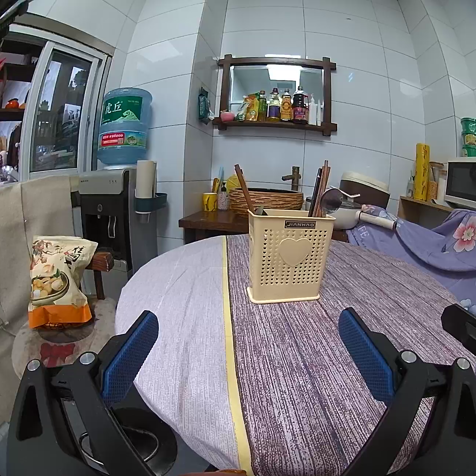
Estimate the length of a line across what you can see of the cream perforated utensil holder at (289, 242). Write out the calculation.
Actual size ≈ 13.5 cm
Edges: (249, 256), (326, 257)
Size in pixels = √((326 - 249)² + (257 - 256)²) = 77 px
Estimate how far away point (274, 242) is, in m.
0.353
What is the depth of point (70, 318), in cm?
36.2
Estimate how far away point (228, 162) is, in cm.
138.1
